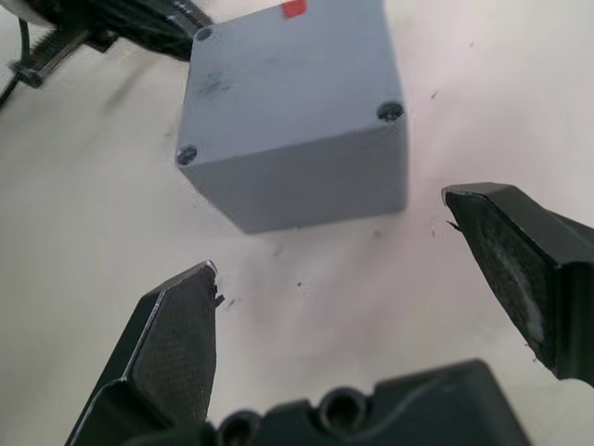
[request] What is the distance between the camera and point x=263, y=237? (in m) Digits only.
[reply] 0.15
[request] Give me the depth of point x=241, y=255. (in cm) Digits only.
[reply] 15
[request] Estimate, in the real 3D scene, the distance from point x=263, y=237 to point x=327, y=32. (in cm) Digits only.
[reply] 8
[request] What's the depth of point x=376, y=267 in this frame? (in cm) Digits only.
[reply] 14
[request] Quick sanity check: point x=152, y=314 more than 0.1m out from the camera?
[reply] No
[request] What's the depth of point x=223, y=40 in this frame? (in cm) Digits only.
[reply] 13
